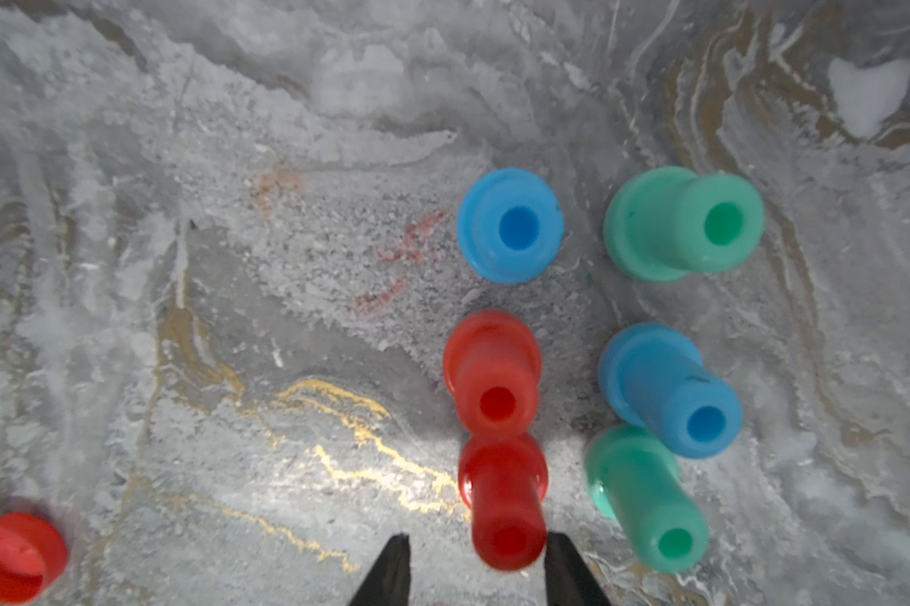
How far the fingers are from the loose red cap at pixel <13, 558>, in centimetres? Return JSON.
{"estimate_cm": 15.8}
